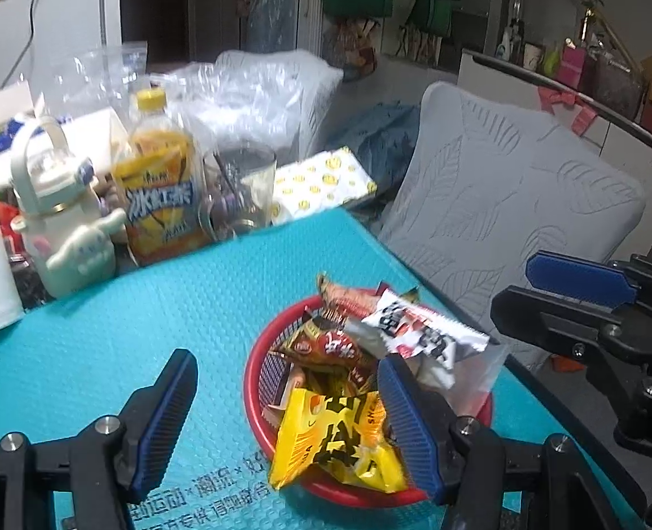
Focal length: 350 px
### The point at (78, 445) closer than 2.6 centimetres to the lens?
nope

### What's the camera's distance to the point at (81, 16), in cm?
Roughly 53.5 centimetres.

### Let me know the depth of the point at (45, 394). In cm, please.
20.9 centimetres.

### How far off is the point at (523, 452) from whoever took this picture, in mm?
Close to 69 millimetres.

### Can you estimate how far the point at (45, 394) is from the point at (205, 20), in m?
Approximately 3.624 metres.

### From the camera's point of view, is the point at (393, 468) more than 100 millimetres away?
yep

